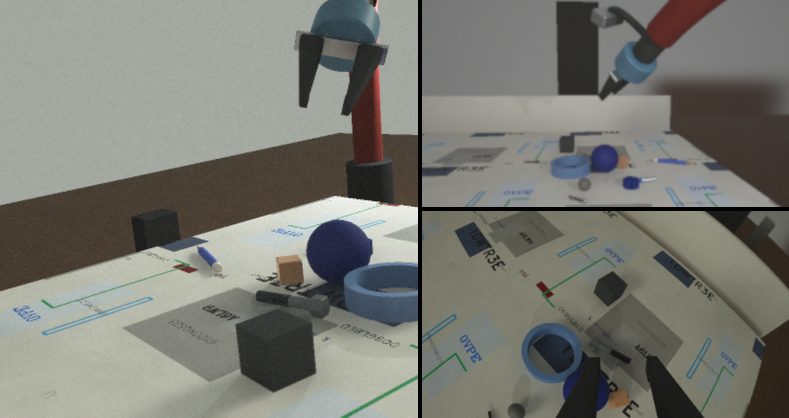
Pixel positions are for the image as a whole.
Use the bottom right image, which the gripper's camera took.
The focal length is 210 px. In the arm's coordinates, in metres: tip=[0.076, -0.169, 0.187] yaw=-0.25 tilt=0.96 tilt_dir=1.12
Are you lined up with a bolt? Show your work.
Bolt: at (608, 349)
Where the gripper would land if it went straight down: (593, 390)
Offset right in the picture ≈ 0.035 m
Offset up in the picture ≈ 0.081 m
Picture right, in the arm's axes = (cos(yaw), sin(yaw)) = (cos(-0.25), sin(-0.25)) = (0.969, -0.247)
Picture up, in the arm's axes = (-sin(yaw), cos(yaw)) = (0.247, 0.969)
Move = offset right × picture right + offset up × picture up = 0.035 × (0.969, -0.247) + 0.081 × (0.247, 0.969) = (0.054, 0.070) m
New position = tip + move = (0.076, -0.169) + (0.054, 0.070) = (0.130, -0.099) m
Distance to move = √(0.054² + 0.070²) = 0.088 m
Lined up (within 0.02 m)? 0.088 ≥ 0.02, so no
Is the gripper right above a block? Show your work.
Block: at (618, 399)
Where the gripper would land if it went straight down: (593, 390)
Offset right in the picture ≈ 0.048 m
Offset up in the picture ≈ -0.004 m
Picture right, in the arm's axes = (cos(yaw), sin(yaw)) = (cos(-0.25), sin(-0.25)) = (0.969, -0.247)
Picture up, in the arm's axes = (-sin(yaw), cos(yaw)) = (0.247, 0.969)
Move = offset right × picture right + offset up × picture up = 0.048 × (0.969, -0.247) + (-0.004) × (0.247, 0.969) = (0.046, -0.016) m
New position = tip + move = (0.076, -0.169) + (0.046, -0.016) = (0.122, -0.185) m
Distance to move = √(0.046² + (-0.016)²) = 0.049 m
Lined up (within 0.02 m)? 0.049 ≥ 0.02, so no
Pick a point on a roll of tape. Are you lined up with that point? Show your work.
Roll of tape: at (556, 331)
Where the gripper would land if it went straight down: (593, 390)
Offset right in the picture ≈ -0.055 m
Offset up in the picture ≈ 0.103 m
Picture right, in the arm's axes = (cos(yaw), sin(yaw)) = (cos(-0.25), sin(-0.25)) = (0.969, -0.247)
Picture up, in the arm's axes = (-sin(yaw), cos(yaw)) = (0.247, 0.969)
Move = offset right × picture right + offset up × picture up = -0.055 × (0.969, -0.247) + 0.103 × (0.247, 0.969) = (-0.028, 0.113) m
New position = tip + move = (0.076, -0.169) + (-0.028, 0.113) = (0.048, -0.056) m
Distance to move = √((-0.028)² + 0.113²) = 0.116 m
Lined up (within 0.02 m)? 0.116 ≥ 0.02, so no
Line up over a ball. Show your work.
Ball: at (516, 411)
Where the gripper would land if it went straight down: (593, 390)
Offset right in the picture ≈ -0.098 m
Offset up in the picture ≈ -0.036 m
Picture right, in the arm's axes = (cos(yaw), sin(yaw)) = (cos(-0.25), sin(-0.25)) = (0.969, -0.247)
Picture up, in the arm's axes = (-sin(yaw), cos(yaw)) = (0.247, 0.969)
Move = offset right × picture right + offset up × picture up = -0.098 × (0.969, -0.247) + (-0.036) × (0.247, 0.969) = (-0.104, -0.011) m
New position = tip + move = (0.076, -0.169) + (-0.104, -0.011) = (-0.028, -0.180) m
Distance to move = √((-0.104)² + (-0.011)²) = 0.105 m
Lined up before the move (within 0.02 m)? 0.105 ≥ 0.02, so no
